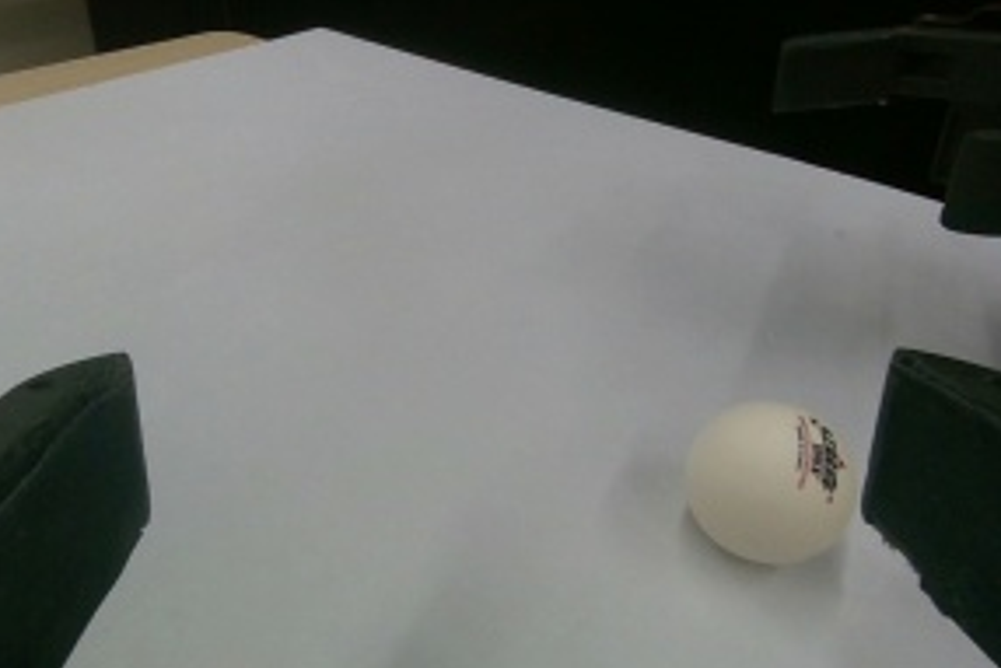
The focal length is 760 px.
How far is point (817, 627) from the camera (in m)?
0.18
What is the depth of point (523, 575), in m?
0.19
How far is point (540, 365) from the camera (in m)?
0.26
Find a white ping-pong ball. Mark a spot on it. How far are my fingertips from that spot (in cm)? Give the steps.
Where the fingertips would meet: pixel (491, 383), depth ≈ 11.4 cm
White ping-pong ball: pixel (768, 477), depth ≈ 17.6 cm
Ahead = object depth - fingertip depth = 17.6 - 11.4 = 6.2 cm
Right of the fingertips ≈ 7.0 cm
Down from the fingertips ≈ 2.6 cm
Straight-line distance = sqrt(ahead^2 + right^2 + down^2) = sqrt(6.2^2 + 7.0^2 + 2.6^2) = 9.7 cm
